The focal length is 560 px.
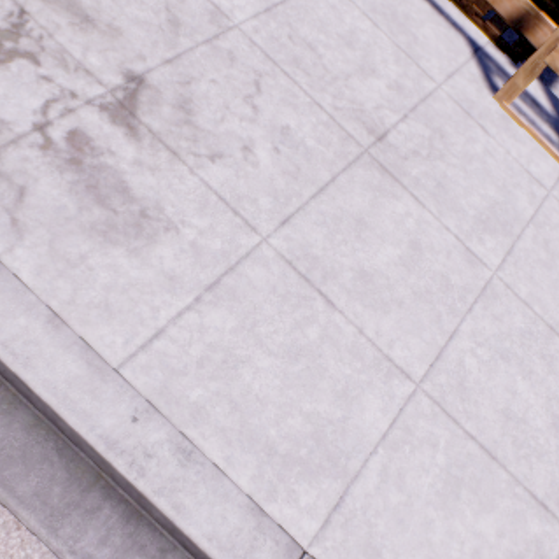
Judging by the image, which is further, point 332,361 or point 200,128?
point 200,128

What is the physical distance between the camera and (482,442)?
331cm

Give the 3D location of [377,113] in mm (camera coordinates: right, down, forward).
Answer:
(701, -1170, 4501)

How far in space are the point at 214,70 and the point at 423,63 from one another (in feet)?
6.54

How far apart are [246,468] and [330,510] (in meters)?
0.48

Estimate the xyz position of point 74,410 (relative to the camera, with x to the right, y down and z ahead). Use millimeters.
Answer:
(-914, 587, 2370)

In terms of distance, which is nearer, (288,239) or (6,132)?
(6,132)

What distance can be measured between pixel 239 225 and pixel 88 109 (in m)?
1.06

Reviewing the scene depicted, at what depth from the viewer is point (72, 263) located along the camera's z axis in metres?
2.78

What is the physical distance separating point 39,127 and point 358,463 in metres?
2.48

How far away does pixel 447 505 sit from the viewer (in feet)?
9.74

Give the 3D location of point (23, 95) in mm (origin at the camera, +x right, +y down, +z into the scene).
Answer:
(-1404, -971, 3196)

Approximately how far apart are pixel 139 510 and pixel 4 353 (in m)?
0.95

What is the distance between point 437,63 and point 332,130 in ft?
5.16

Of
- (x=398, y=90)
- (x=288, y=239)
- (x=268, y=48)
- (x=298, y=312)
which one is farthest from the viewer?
(x=398, y=90)

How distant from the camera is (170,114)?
3.59m

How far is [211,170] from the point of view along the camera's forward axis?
350 cm

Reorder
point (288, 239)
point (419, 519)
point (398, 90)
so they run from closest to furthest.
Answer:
point (419, 519)
point (288, 239)
point (398, 90)

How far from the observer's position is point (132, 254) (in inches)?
116

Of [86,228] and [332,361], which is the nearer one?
[86,228]

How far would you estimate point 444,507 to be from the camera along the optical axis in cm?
295

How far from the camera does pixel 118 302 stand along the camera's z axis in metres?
2.77

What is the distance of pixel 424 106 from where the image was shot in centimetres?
481
